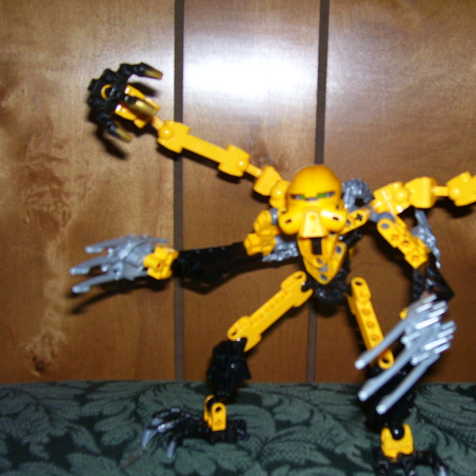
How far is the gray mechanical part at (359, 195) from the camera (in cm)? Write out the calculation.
Edges: (344, 205), (372, 191)
Physical size ≈ 1.8 cm
Size in the image = sqrt((372 - 344)^2 + (205 - 191)^2) = 31 px
Focal length ≈ 710 px
Distance from the camera = focal length * physical size / size in the image = 710 * 1.8 / 31 = 41.2 cm
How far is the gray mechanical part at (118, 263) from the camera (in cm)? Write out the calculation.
Edges: (72, 267), (166, 241)
Physical size ≈ 5.4 cm
Size in the image = sqrt((166 - 72)^2 + (267 - 241)^2) = 98 px
Distance from the camera = focal length * physical size / size in the image = 710 * 5.4 / 98 = 39.1 cm
